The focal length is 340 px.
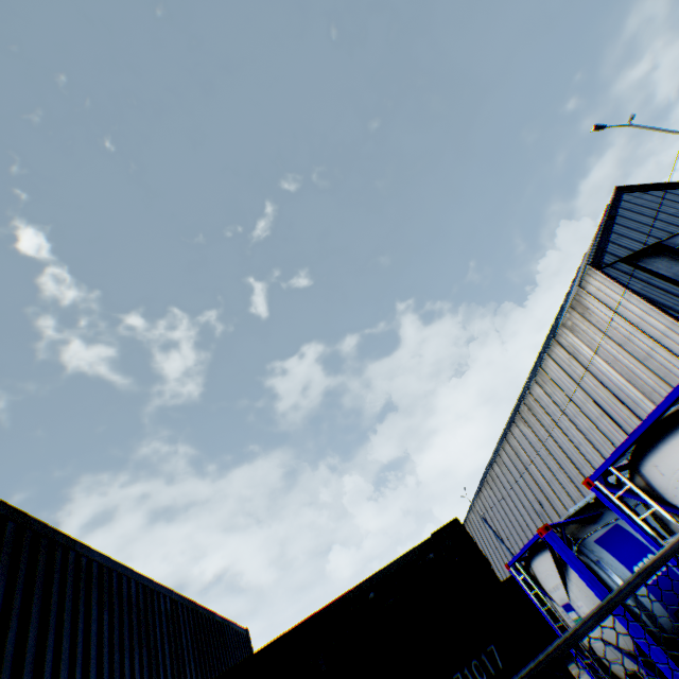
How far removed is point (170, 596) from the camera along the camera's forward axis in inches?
289

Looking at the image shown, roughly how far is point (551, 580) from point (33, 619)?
936 centimetres

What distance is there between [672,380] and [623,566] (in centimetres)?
1448

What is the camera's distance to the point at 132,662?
5.32m

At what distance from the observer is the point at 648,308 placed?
54.6ft

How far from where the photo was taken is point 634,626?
19.6 ft

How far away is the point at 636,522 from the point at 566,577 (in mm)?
3132

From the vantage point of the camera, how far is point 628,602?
6.24 metres

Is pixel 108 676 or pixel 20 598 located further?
pixel 108 676

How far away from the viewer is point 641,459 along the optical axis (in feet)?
15.8

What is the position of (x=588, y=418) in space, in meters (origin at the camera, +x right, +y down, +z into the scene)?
(16.01, 5.09, 21.84)

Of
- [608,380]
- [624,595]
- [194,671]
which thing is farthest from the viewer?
[608,380]

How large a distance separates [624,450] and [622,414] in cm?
1921

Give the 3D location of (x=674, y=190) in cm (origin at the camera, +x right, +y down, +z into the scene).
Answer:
(2567, -1143, 2603)

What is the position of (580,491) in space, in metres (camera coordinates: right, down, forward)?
(17.10, 10.78, 24.05)

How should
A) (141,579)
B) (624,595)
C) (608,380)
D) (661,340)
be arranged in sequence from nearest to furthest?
(624,595)
(141,579)
(661,340)
(608,380)

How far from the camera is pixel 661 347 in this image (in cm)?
1636

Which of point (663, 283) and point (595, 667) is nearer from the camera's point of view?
point (595, 667)

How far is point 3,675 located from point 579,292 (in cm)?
2529

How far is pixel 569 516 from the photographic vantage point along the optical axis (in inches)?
315

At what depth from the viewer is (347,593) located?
7.93ft

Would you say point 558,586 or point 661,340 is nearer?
point 558,586

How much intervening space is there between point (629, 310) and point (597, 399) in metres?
6.17
